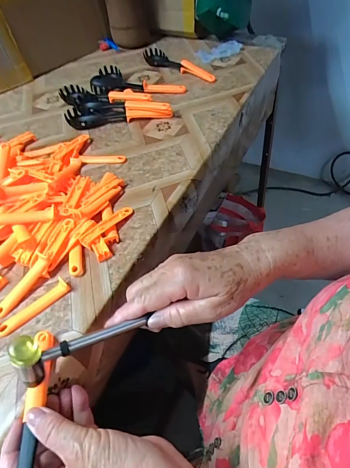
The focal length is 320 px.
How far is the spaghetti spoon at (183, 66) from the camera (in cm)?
68.7
